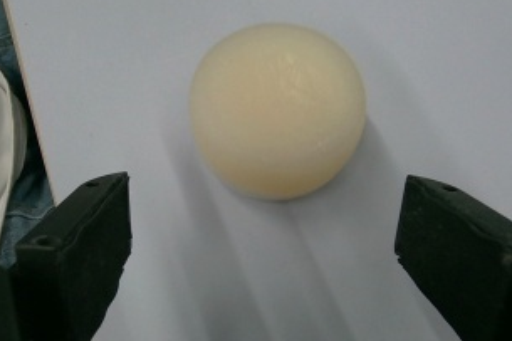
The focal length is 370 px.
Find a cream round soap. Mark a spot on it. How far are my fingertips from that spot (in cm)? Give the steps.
Where the fingertips would meet: pixel (256, 187), depth ≈ 11.2 cm
Cream round soap: pixel (279, 106), depth ≈ 12.5 cm
Ahead = object depth - fingertip depth = 12.5 - 11.2 = 1.3 cm
Right of the fingertips ≈ 0.9 cm
Down from the fingertips ≈ -2.7 cm
Total distance = √(ahead² + right² + down²) = √(1.3² + 0.9² + (-2.7)²) = 3.1 cm
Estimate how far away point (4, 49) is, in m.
0.333
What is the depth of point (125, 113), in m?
0.168
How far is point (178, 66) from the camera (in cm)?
17.6
